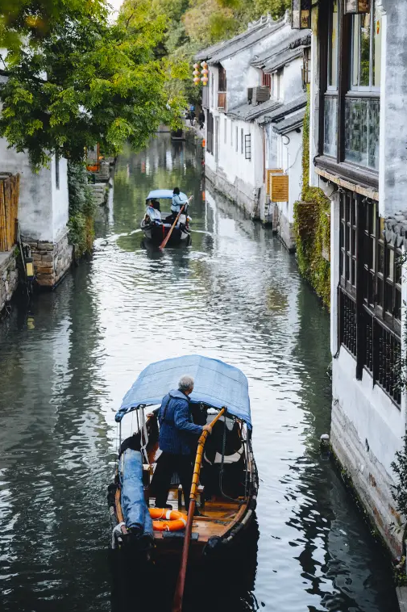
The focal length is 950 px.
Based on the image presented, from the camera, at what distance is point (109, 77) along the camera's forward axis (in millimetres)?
23736

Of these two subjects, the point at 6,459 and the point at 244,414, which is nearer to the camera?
the point at 244,414

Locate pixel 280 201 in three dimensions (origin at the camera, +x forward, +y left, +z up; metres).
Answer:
(32.05, -2.59, 3.53)

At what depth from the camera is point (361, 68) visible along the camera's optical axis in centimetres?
1128

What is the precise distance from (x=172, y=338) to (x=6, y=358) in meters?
3.55

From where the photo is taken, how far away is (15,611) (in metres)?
9.93

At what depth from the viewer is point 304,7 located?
13.1 metres

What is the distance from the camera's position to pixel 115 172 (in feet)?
183

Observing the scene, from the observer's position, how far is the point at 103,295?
24984 mm

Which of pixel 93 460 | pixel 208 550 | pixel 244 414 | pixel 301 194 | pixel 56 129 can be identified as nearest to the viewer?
pixel 208 550

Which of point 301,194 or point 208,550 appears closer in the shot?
point 208,550

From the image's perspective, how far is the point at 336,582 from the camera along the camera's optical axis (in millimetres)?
10616

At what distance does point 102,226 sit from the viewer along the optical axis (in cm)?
3641

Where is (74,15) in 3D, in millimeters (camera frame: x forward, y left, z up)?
(23015, 3144, 7065)

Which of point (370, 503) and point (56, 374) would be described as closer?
point (370, 503)

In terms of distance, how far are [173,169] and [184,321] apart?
36148 millimetres

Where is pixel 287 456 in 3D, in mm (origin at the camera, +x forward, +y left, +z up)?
(14218, -1255, -2251)

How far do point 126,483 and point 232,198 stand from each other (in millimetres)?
34806

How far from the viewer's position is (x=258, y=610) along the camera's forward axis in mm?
10051

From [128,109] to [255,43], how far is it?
24.8 meters

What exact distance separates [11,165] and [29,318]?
4.73 meters

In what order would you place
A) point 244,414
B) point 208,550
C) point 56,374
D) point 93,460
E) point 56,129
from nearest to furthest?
point 208,550 < point 244,414 < point 93,460 < point 56,374 < point 56,129

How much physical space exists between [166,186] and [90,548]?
37464 millimetres
